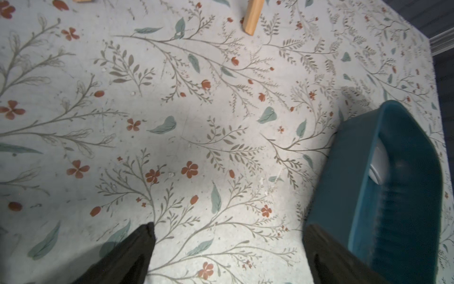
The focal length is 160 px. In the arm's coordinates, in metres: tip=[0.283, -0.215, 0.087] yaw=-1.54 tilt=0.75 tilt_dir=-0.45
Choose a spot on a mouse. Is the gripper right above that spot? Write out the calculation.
Mouse: pixel (378, 165)
Spot straight below the gripper: (198, 206)
Gap right in the picture ~ 0.278 m
Gap up in the picture ~ 0.042 m
Picture right, in the arm's axes = (cos(yaw), sin(yaw)) = (cos(-1.54), sin(-1.54)) = (0.031, -1.000)
Picture up, in the arm's axes = (-sin(yaw), cos(yaw)) = (1.000, 0.031)
Move = gap right * picture right + gap up * picture up = 0.278 * (0.031, -1.000) + 0.042 * (1.000, 0.031) = (0.051, -0.277) m
Goal = tip + move = (0.283, -0.215) + (0.051, -0.277) = (0.334, -0.492) m
Length of the move = sqrt(0.051**2 + (-0.277)**2) = 0.282 m
Lined up (within 0.02 m)? 0.282 >= 0.02, so no
